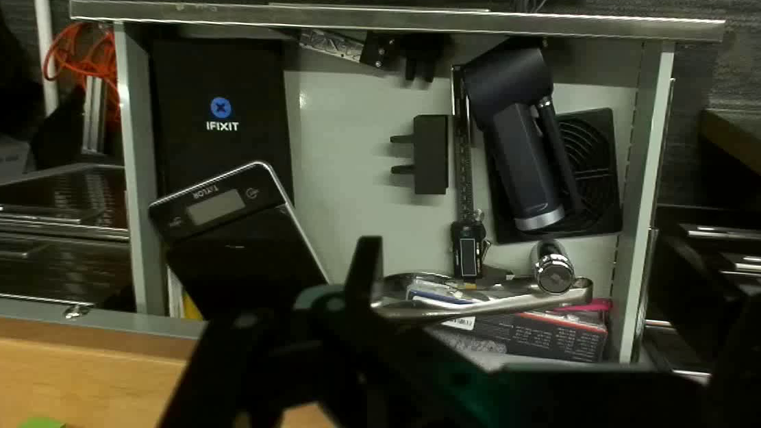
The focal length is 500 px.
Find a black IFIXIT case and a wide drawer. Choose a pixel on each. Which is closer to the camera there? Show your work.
Black IFIXIT case: at (220, 71), depth ≈ 50.0 cm
Wide drawer: at (394, 18), depth ≈ 43.4 cm
Comparison: 43.4 < 50.0
Closer to the camera: wide drawer
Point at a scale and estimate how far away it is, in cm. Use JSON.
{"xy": [216, 206], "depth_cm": 52.2}
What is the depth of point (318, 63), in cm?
52.1
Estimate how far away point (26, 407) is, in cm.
46.7
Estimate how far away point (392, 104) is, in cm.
52.0
